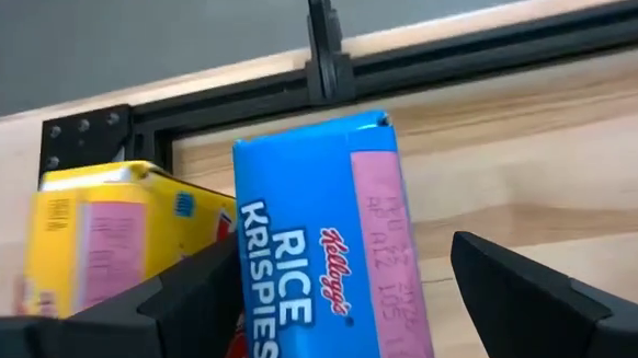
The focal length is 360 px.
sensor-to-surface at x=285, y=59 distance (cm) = 22
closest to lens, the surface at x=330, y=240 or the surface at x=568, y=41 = surface at x=330, y=240
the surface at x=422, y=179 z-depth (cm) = 19
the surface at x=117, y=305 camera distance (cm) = 6
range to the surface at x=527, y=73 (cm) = 20
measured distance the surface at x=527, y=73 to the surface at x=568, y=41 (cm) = 2
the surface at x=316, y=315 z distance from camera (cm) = 7
